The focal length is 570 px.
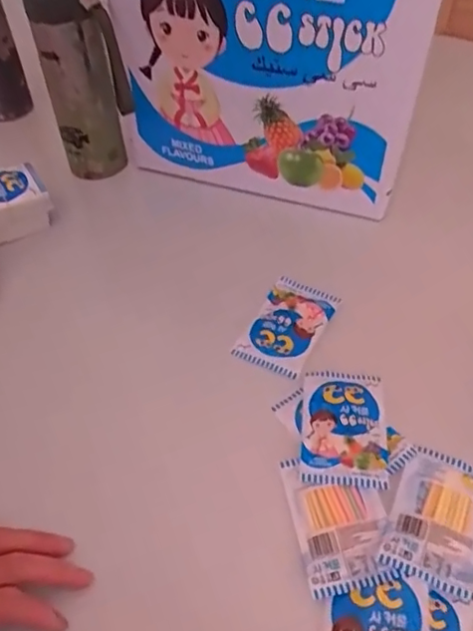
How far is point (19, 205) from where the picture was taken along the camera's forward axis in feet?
1.88

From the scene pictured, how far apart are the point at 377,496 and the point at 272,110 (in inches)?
14.54

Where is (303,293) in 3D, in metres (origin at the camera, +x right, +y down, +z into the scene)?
(0.063, -0.020, 0.542)

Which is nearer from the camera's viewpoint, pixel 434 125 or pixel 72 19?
pixel 72 19

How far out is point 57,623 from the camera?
1.167ft

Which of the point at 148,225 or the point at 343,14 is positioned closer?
the point at 343,14

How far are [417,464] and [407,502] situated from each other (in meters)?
0.04

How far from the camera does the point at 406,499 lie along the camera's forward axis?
40.3 centimetres

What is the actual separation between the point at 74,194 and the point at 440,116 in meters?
0.42

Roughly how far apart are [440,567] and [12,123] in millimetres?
693

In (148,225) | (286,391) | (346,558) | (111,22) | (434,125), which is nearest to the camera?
(346,558)

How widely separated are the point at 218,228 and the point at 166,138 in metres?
0.12

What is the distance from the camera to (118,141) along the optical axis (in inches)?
24.98

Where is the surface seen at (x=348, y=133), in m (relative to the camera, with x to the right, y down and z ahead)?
(0.107, -0.174, 0.557)

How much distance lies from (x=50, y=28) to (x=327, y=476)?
1.550 ft

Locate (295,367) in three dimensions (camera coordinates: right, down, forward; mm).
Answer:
(50, 45, 488)

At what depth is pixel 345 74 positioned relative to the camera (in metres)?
0.51

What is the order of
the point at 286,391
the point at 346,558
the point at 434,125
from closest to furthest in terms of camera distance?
the point at 346,558 < the point at 286,391 < the point at 434,125

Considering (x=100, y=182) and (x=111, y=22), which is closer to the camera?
(x=111, y=22)

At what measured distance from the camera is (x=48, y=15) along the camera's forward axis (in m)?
0.54

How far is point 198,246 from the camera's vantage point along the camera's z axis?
2.355 ft

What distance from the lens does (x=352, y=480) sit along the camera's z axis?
0.41 meters

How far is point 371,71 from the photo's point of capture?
50.8cm
